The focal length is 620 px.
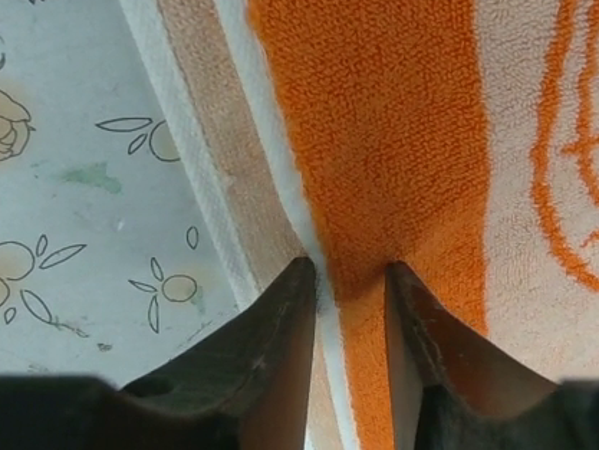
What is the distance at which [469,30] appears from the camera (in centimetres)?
12.7

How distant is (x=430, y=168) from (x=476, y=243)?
32 millimetres

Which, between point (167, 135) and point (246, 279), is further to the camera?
point (246, 279)

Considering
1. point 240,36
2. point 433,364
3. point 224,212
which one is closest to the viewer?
point 433,364

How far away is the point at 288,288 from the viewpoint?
4.71 inches

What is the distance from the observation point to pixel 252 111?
0.127 metres

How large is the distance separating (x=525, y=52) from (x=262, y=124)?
0.061m

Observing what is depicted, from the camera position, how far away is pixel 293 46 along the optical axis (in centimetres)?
12.0

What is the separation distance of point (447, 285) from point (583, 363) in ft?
0.272

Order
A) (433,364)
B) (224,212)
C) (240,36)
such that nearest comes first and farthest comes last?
(433,364) < (240,36) < (224,212)

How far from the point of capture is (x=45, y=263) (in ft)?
0.447

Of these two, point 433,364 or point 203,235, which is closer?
point 433,364

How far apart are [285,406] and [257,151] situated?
0.219 feet

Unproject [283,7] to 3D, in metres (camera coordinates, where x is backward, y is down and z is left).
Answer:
(-0.115, -0.040, 0.003)

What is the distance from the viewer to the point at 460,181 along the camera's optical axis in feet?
0.492

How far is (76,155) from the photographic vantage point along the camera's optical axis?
125 mm

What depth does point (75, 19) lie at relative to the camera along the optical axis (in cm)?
11.0

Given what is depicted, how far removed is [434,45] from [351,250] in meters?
0.053

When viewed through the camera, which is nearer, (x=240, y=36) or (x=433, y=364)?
(x=433, y=364)

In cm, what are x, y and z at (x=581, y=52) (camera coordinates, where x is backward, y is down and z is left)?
(-13.8, -4.0, -6.6)

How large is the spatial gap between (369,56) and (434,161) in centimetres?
3.2

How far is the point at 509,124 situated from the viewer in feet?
0.476

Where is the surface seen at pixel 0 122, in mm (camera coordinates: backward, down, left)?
(-117, -19, 54)
